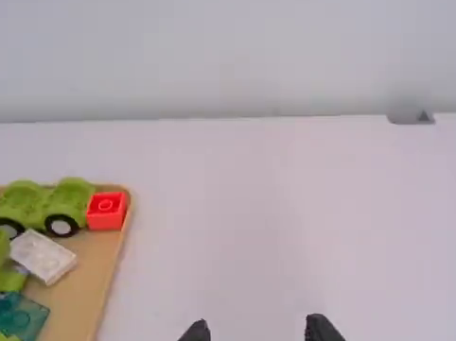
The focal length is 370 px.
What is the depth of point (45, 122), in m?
0.53
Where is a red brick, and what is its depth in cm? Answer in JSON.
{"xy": [106, 210], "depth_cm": 35.4}
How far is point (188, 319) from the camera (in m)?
0.29
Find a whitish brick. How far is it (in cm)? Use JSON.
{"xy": [43, 254], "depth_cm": 32.1}
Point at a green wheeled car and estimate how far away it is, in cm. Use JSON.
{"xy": [40, 204], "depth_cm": 35.4}
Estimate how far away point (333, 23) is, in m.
0.49
